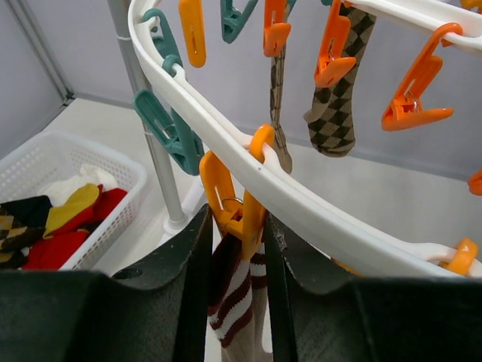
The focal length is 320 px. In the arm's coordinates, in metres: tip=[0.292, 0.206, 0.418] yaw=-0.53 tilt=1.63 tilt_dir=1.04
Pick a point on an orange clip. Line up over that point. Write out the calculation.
Orange clip: pixel (231, 201)
Where the gripper would land: (239, 210)
Offset right in the image ≈ -0.002 m
Offset up in the image ≈ -0.004 m
Image right, in the arm's axes = (cos(yaw), sin(yaw)) = (cos(-0.53), sin(-0.53)) = (0.863, -0.506)
Image up, in the arm's axes = (-sin(yaw), cos(yaw)) = (0.506, 0.863)
Move = offset right × image right + offset up × image up = -0.002 × (0.863, -0.506) + (-0.004) × (0.506, 0.863) = (-0.004, -0.002) m
Target = tip + move = (0.292, 0.206) + (-0.004, -0.002) = (0.288, 0.204) m
Length of the move = √((-0.004)² + (-0.002)²) = 0.004 m
Lined up before moving (within 0.02 m)? 0.004 < 0.02, so yes
